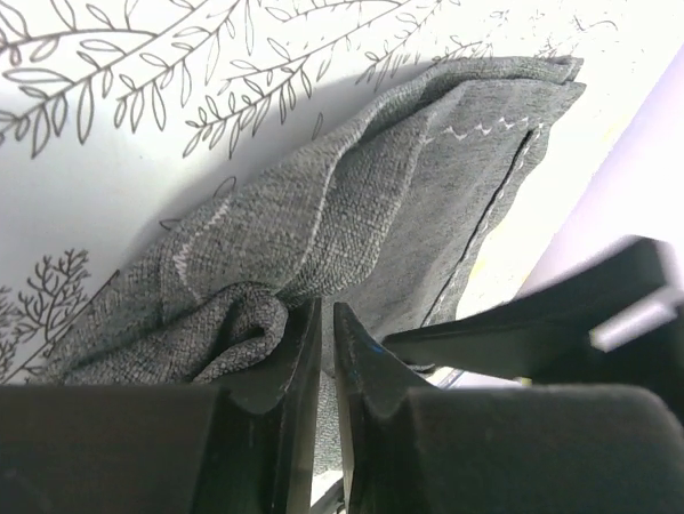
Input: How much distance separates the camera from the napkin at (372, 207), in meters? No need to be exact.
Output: approximately 0.11 meters
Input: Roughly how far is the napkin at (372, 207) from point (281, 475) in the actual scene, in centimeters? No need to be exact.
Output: approximately 7 centimeters
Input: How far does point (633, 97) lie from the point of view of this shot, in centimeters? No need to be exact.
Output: approximately 44 centimeters
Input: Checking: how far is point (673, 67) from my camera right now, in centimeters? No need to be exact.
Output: approximately 53 centimeters
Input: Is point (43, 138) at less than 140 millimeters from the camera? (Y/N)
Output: Y
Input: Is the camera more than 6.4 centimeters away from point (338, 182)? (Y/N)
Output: Y
